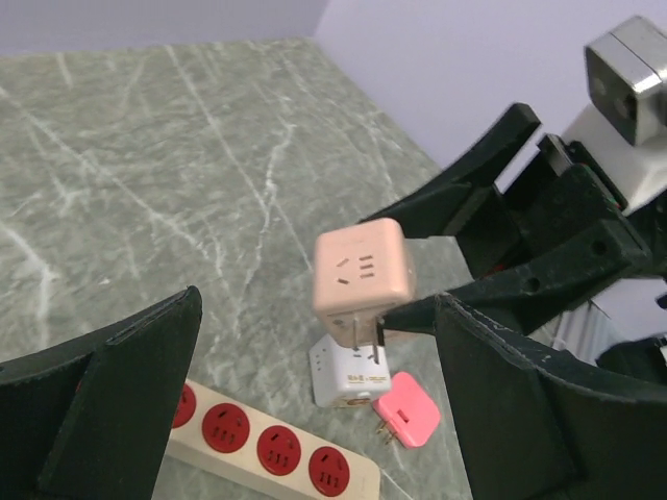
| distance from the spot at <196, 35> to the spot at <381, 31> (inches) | 13 |
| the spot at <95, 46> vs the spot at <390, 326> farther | spot at <95, 46> |
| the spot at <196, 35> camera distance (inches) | 24 |
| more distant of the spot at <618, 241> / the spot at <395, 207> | spot at <395, 207> |
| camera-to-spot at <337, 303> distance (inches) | 9 |
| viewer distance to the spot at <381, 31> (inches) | 30 |
